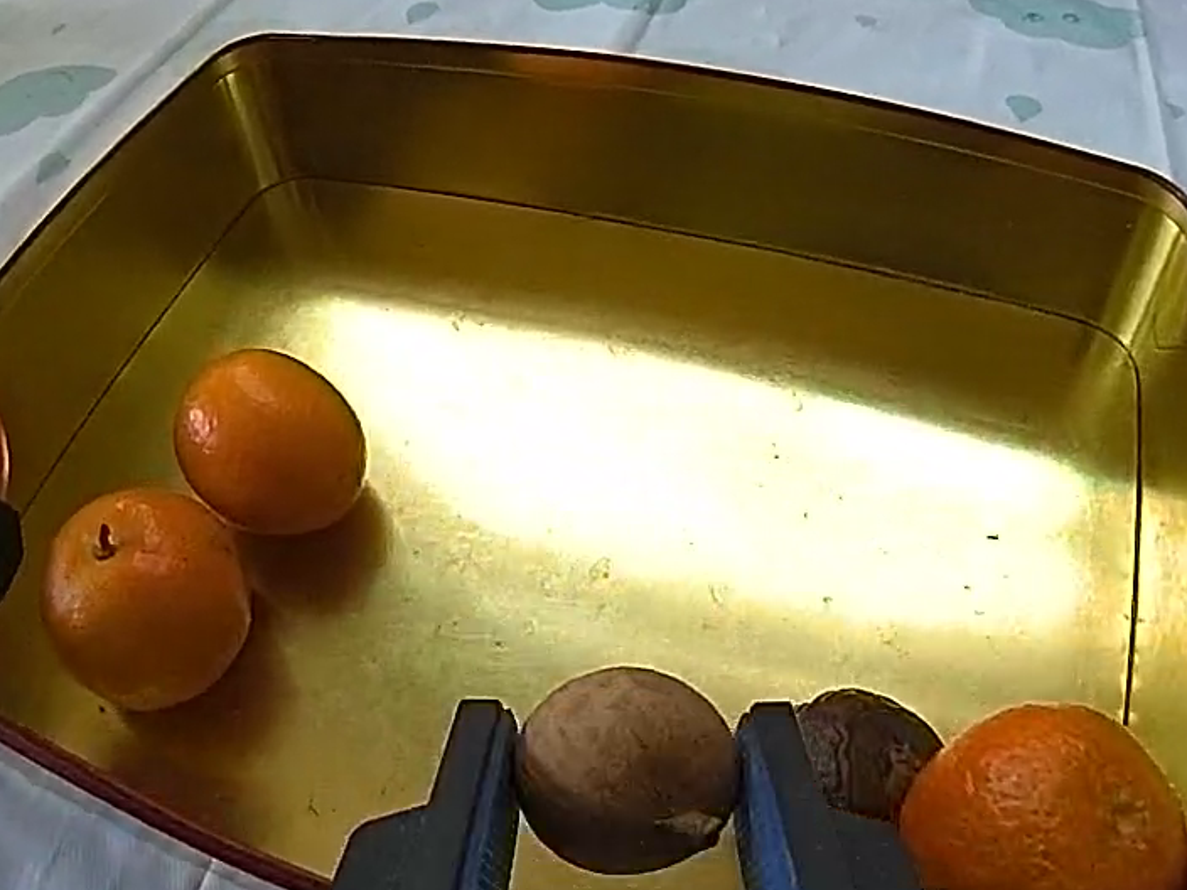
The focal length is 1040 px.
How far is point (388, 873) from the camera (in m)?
0.087
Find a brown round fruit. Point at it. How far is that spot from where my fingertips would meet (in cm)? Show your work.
Where the fingertips would meet: at (632, 756), depth ≈ 12.9 cm
Brown round fruit: at (623, 757), depth ≈ 10.9 cm
Ahead = object depth - fingertip depth = 10.9 - 12.9 = -2.0 cm
Right of the fingertips ≈ -0.1 cm
Down from the fingertips ≈ -0.6 cm
Straight-line distance = √(ahead² + right² + down²) = √((-2.0)² + (-0.1)² + (-0.6)²) = 2.1 cm
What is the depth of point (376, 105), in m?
0.248
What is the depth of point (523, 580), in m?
0.200
